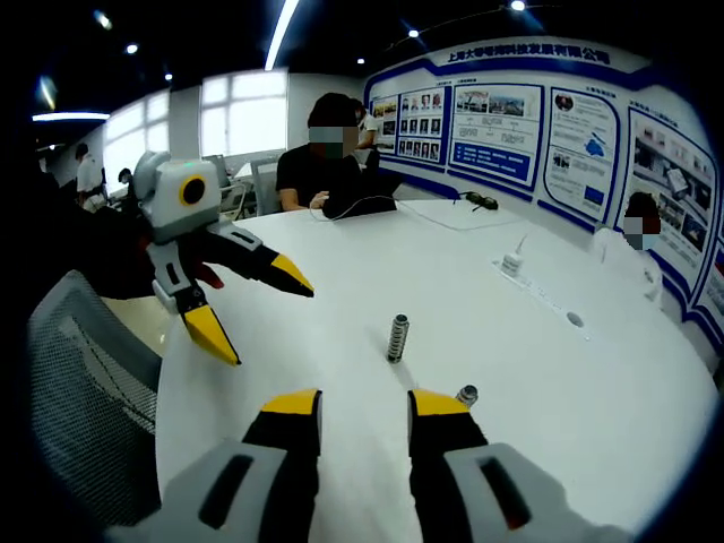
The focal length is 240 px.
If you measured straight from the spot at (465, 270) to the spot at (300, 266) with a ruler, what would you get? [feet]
1.0 feet
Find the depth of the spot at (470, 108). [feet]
6.3 feet
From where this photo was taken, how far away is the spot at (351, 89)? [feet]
11.9 feet
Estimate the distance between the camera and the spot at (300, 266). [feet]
1.3 feet
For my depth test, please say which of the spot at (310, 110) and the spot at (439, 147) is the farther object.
the spot at (310, 110)
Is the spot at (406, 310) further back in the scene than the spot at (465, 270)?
no
